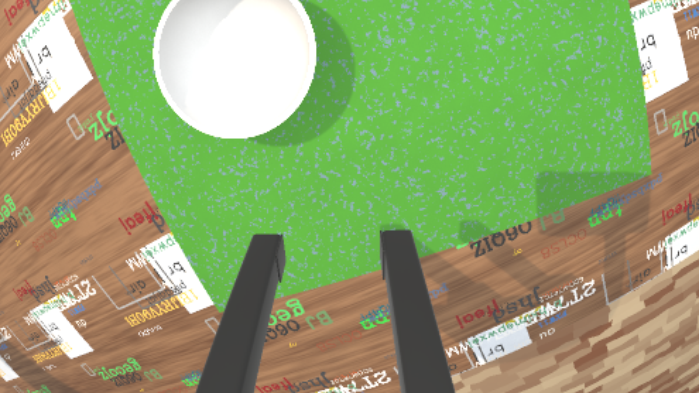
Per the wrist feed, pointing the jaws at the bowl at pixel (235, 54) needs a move up.
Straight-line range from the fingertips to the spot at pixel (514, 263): 16cm.
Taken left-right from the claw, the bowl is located 5cm to the left.
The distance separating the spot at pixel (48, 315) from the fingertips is 32cm.
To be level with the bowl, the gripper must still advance 9cm.
